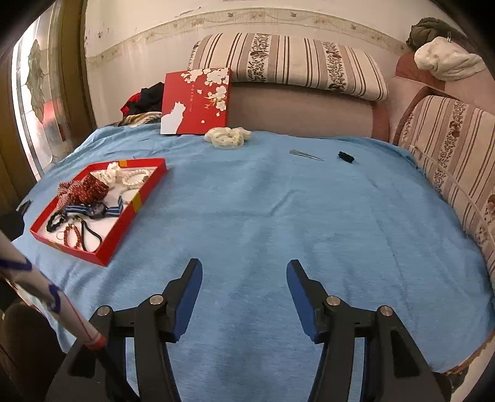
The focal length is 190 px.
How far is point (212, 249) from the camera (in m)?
0.24
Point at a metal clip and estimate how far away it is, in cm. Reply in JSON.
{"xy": [305, 155], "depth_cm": 45.3}
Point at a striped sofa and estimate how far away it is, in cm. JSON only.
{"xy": [288, 64], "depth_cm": 47.6}
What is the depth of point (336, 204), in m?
0.31
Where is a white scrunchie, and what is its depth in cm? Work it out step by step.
Location: (227, 138)
Endpoints: (203, 138), (250, 138)
Span in pixels = 250 - 203 = 47 px
True span ≈ 12.9 cm
Depth = focal length * true span / span in pixels = 190 * 12.9 / 47 = 52.1 cm
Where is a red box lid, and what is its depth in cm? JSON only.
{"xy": [196, 101], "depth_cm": 52.5}
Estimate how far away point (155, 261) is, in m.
0.22
